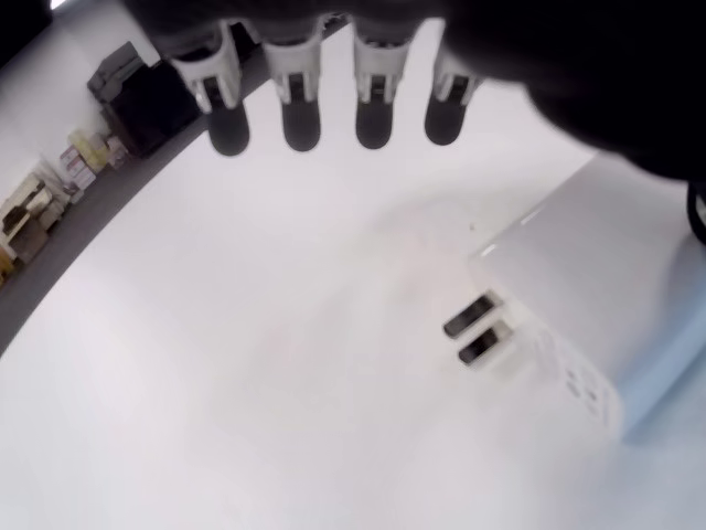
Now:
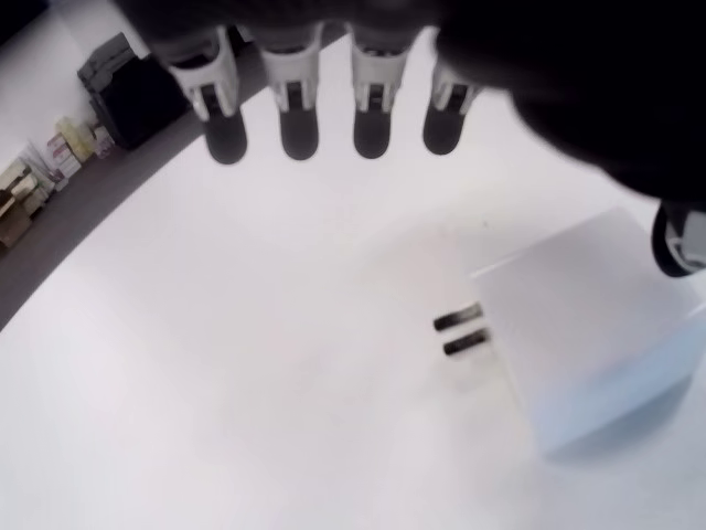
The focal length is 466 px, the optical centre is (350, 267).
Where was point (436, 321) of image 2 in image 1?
moved
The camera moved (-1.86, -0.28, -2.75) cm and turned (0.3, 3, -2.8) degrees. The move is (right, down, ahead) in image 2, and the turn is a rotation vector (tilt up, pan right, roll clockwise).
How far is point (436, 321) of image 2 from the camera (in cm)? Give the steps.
Match in image 1: it moved, so can't triangulate
Depth by eye ~ 17.3 cm
